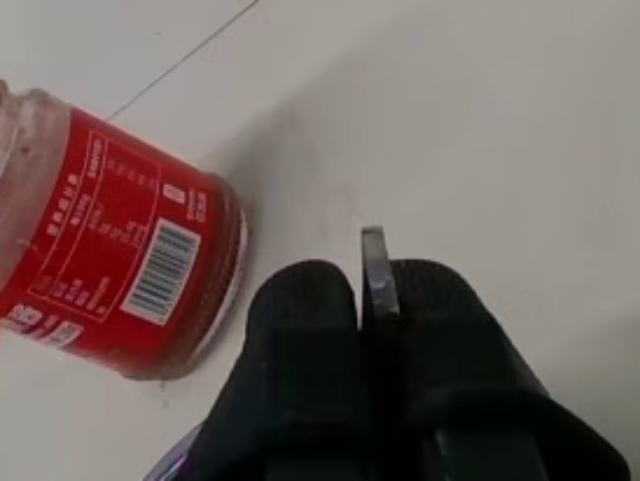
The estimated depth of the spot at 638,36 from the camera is 155 millimeters.
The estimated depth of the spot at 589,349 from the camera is 137 millimeters.
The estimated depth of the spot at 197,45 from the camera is 326 millimeters.
